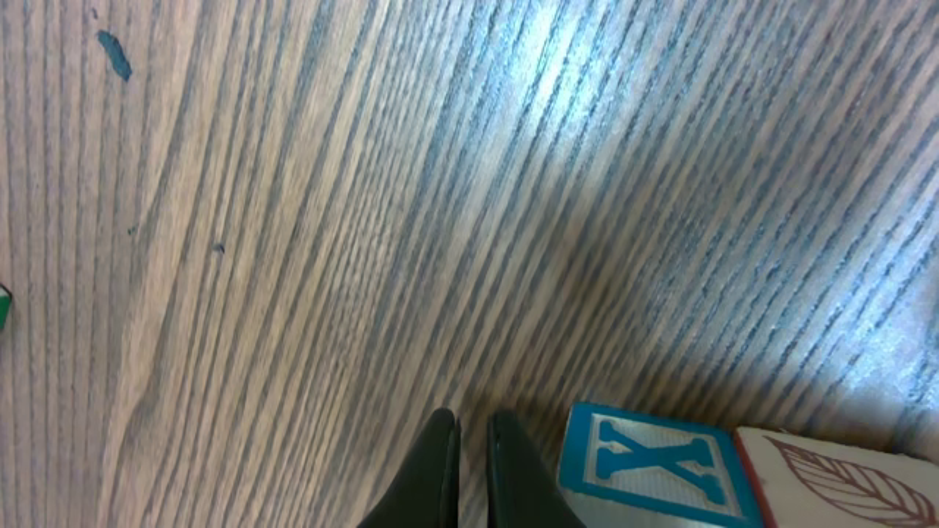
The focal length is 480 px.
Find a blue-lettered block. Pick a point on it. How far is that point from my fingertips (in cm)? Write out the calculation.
Where the fingertips would meet: pixel (465, 433), depth ≈ 9.5 cm
Blue-lettered block: pixel (650, 471), depth ≈ 7.9 cm
Ahead = object depth - fingertip depth = 7.9 - 9.5 = -1.6 cm
Right of the fingertips ≈ 3.1 cm
Down from the fingertips ≈ 0.1 cm
Straight-line distance = √(ahead² + right² + down²) = √((-1.6)² + 3.1² + 0.1²) = 3.5 cm
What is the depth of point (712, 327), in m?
0.088
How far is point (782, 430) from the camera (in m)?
0.088
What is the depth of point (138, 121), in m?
0.121
